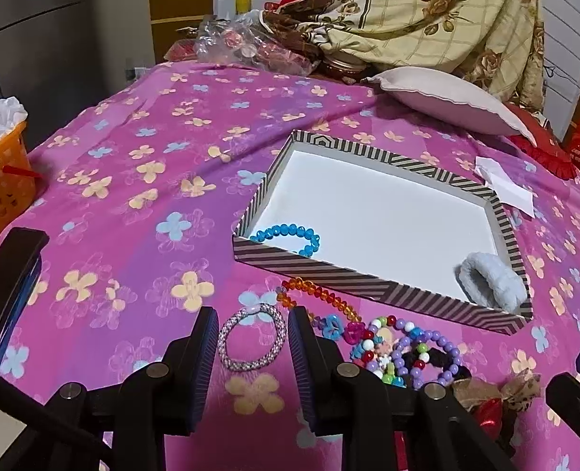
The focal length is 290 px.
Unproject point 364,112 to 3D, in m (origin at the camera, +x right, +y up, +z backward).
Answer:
(0.167, 0.266, -0.587)

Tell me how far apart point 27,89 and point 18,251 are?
0.971 m

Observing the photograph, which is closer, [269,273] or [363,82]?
[269,273]

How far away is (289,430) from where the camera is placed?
0.599 feet

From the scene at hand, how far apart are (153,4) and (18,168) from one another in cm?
124.9

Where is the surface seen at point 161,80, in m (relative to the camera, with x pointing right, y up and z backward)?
(-0.306, 0.389, -0.600)

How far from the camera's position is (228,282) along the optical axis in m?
0.267

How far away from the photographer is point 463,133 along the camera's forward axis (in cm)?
59.1

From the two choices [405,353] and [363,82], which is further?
[363,82]

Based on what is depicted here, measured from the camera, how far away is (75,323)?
210 mm

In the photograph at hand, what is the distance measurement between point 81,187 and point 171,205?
156 millimetres

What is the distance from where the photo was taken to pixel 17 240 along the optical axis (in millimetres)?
246

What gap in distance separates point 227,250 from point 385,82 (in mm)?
488

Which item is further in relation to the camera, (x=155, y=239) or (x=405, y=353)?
(x=155, y=239)

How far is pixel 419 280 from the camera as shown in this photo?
11.41 inches

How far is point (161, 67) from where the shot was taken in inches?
25.81

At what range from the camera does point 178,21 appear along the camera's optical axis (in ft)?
3.297
